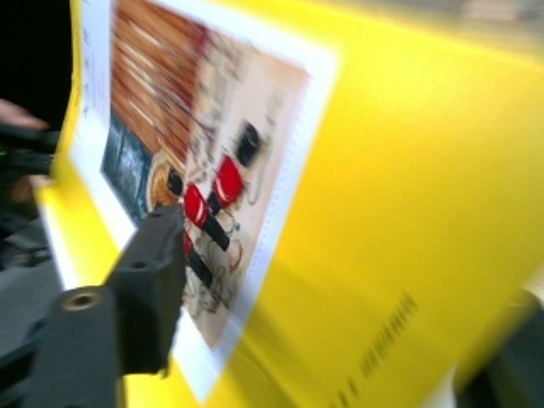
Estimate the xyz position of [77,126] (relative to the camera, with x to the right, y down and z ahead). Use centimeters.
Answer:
(-11.9, -4.7, 21.5)

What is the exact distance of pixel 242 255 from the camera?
0.12 m

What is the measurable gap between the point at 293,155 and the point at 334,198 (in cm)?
1.7

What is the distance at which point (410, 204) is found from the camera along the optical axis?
0.276 feet

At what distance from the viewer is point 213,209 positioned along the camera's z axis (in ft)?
0.43

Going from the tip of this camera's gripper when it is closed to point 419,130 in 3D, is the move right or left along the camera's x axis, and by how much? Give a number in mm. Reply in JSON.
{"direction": "right", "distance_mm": 33}

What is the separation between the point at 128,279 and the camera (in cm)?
7.0

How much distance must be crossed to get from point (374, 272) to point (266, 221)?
37 mm

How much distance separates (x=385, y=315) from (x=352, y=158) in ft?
0.12

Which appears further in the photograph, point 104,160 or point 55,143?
point 55,143

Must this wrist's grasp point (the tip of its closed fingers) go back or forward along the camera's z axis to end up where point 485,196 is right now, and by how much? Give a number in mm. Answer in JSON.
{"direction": "back", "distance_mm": 38}

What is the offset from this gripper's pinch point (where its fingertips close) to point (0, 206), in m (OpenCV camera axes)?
(-0.165, -0.005, 0.099)

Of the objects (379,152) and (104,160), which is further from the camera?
(104,160)

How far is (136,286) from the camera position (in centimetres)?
7.1

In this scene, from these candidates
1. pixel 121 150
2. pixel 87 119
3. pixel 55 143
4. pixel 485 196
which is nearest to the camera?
pixel 485 196

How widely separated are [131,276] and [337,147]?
2.28 inches

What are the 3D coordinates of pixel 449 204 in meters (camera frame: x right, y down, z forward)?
(0.036, 0.000, 0.079)

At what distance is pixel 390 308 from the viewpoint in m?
0.09

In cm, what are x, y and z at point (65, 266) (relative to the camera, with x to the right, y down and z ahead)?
(-11.0, 3.3, 18.6)

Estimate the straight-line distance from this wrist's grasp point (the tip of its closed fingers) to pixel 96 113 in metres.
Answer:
0.14

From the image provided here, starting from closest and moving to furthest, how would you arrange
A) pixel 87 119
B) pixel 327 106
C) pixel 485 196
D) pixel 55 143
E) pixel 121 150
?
pixel 485 196 → pixel 327 106 → pixel 121 150 → pixel 87 119 → pixel 55 143

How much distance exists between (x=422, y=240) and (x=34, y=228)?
223mm

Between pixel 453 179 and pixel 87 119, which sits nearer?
pixel 453 179

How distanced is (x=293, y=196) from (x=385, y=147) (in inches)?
1.16

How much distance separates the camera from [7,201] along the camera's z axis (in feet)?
0.71

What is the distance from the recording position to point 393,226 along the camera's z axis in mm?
87

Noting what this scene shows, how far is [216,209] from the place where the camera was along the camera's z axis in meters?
0.13
